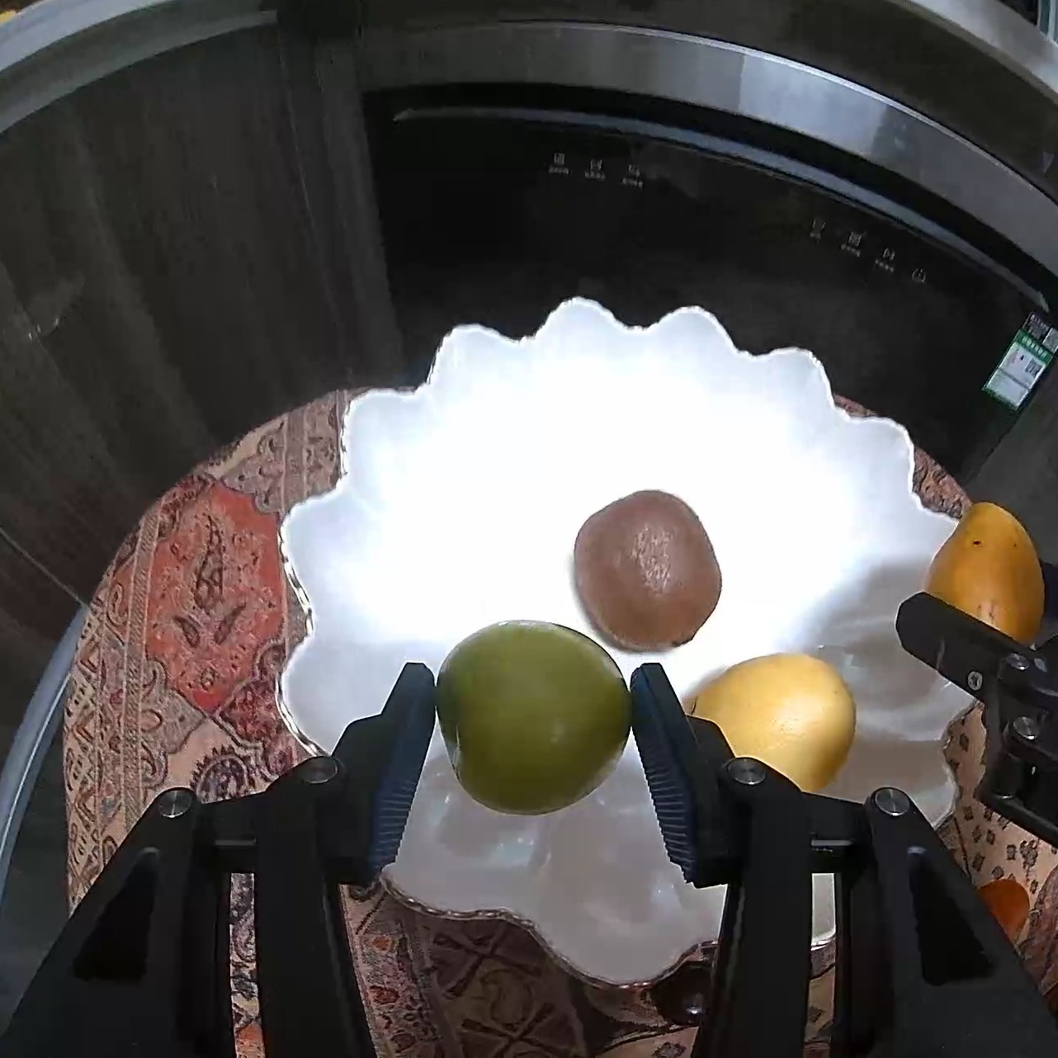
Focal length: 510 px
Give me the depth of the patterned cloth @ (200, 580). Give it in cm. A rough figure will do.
23 cm
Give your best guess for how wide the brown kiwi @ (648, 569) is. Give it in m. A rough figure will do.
0.06 m
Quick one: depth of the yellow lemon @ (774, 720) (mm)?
147 mm
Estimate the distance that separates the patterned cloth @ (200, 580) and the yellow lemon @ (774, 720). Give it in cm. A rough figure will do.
28 cm
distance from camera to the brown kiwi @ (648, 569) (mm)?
184 mm
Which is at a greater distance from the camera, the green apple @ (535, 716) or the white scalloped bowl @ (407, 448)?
the white scalloped bowl
